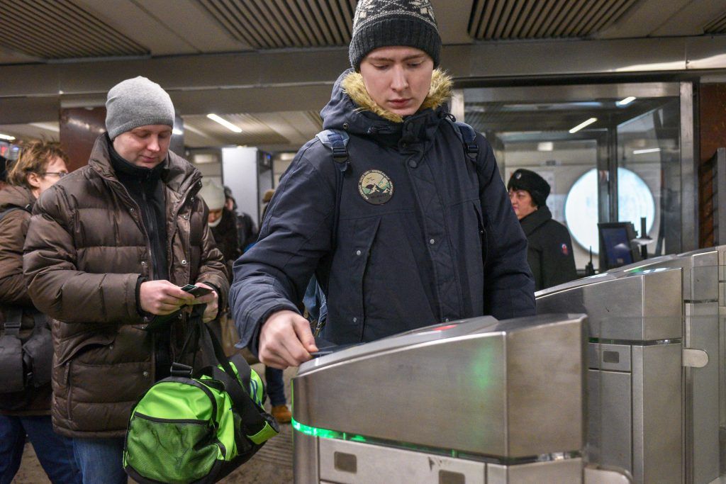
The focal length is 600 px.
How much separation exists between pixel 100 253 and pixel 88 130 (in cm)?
373

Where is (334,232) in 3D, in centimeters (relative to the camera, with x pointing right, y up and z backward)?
(-6, 2, -118)

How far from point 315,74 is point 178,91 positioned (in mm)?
1156

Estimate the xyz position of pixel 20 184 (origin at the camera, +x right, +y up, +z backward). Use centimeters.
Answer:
(-143, 24, -249)

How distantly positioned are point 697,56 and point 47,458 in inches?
191

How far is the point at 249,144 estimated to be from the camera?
11406 mm

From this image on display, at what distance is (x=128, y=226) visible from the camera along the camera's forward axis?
1.78 metres

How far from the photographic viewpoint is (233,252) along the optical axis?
16.5 feet

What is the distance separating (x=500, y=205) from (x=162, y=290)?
955 millimetres

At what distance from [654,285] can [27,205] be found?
222 centimetres

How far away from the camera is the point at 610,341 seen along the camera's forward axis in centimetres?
122

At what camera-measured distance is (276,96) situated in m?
5.07

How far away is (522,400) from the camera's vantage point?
26.2 inches

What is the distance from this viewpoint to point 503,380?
661mm

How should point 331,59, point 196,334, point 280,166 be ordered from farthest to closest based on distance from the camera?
point 280,166
point 331,59
point 196,334

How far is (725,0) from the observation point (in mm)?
3873

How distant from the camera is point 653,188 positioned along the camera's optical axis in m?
4.91

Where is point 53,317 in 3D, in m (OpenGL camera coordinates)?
(-0.88, -0.21, -1.69)

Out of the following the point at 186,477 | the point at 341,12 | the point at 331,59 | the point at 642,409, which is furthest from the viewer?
the point at 331,59

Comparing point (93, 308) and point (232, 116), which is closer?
point (93, 308)

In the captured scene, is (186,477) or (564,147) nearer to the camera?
(186,477)

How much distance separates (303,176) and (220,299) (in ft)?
3.17

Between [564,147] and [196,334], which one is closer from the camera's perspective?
[196,334]
